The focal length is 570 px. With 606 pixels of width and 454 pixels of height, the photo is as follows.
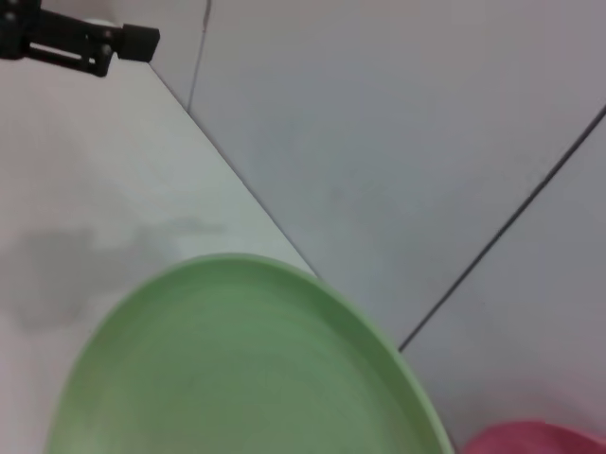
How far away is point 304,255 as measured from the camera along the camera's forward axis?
620 mm

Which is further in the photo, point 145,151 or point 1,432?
point 145,151

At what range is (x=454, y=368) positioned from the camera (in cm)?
50.6

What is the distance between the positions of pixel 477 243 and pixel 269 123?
0.26 m

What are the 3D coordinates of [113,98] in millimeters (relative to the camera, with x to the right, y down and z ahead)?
(-235, -155, 691)

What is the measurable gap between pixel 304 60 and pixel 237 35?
10.5 centimetres

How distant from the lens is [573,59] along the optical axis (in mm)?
353

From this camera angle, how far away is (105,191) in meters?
0.59

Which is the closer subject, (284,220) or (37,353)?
(37,353)

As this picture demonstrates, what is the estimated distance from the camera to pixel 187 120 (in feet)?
2.33

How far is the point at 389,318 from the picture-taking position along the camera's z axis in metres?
0.55

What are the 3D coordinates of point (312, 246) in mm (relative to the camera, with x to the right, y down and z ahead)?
(4, 19, 604)

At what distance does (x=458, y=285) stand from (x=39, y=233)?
0.38 metres

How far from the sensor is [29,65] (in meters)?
0.68

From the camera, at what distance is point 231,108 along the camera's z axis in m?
0.64

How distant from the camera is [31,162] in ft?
1.92

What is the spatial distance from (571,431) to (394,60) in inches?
11.60

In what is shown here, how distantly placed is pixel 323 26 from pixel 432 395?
34.8 cm

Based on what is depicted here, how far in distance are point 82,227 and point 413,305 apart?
1.050 feet

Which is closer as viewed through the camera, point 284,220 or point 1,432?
point 1,432

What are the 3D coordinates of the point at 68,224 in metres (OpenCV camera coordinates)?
(-0.229, -0.003, 0.549)
